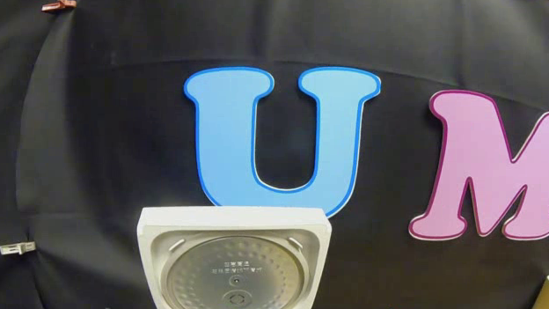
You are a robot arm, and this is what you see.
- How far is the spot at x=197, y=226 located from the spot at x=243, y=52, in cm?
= 33.2
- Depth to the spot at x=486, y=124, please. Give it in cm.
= 36.7
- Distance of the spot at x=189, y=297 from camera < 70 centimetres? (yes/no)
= Yes.
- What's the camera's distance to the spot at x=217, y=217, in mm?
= 301
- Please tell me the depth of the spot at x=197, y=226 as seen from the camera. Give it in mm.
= 282
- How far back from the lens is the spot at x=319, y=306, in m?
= 0.523
